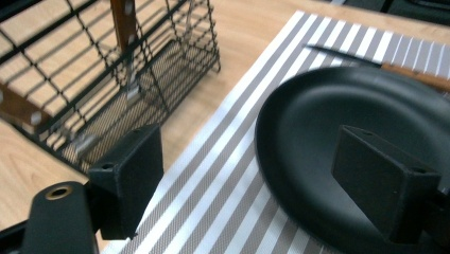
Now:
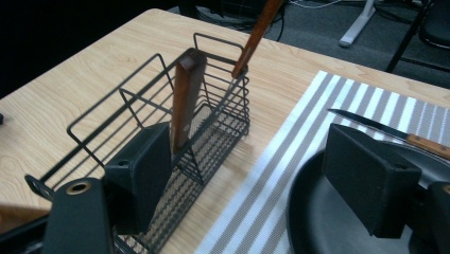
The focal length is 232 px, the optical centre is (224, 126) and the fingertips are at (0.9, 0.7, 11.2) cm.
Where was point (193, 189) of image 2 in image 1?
[158, 118]
